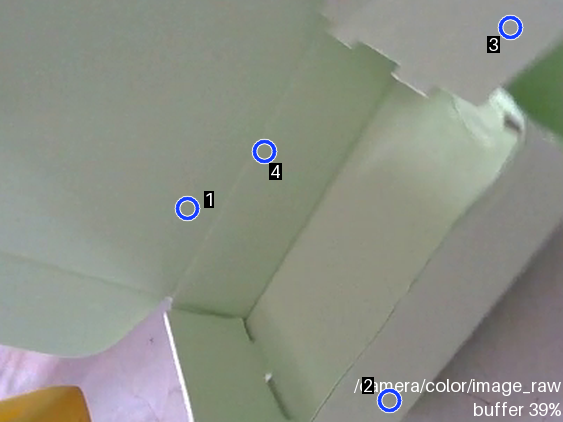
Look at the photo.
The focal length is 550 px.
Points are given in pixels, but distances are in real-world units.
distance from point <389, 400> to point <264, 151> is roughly 11cm
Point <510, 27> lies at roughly 13cm from the camera.
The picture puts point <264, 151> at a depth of 23cm.
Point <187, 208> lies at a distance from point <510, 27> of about 14cm.
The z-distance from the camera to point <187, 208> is 23cm.
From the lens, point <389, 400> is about 16cm away.
